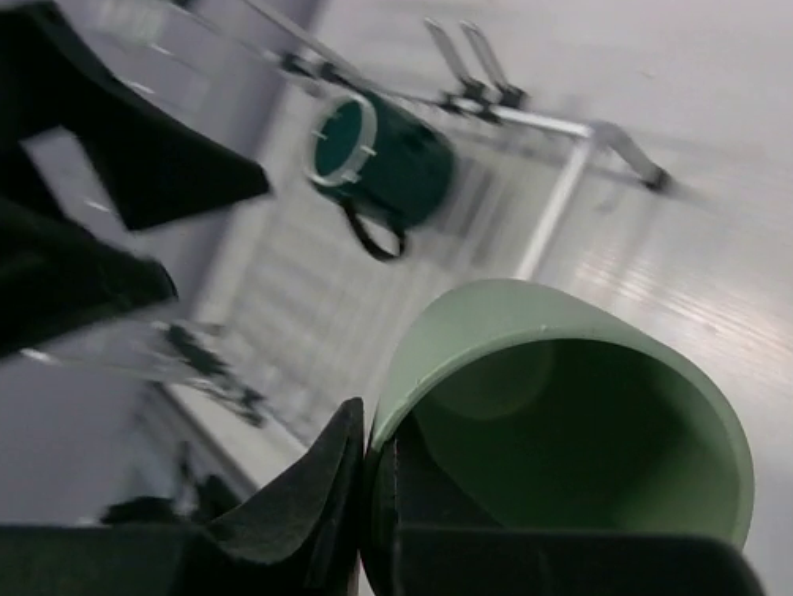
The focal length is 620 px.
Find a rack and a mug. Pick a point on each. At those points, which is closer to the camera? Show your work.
Rack: at (300, 323), depth ≈ 63.8 cm
Mug: at (378, 162), depth ≈ 43.0 cm
Depths: 43.0 < 63.8
Closer to the camera: mug
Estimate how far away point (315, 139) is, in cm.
46.2
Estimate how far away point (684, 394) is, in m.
0.132
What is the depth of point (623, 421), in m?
0.167
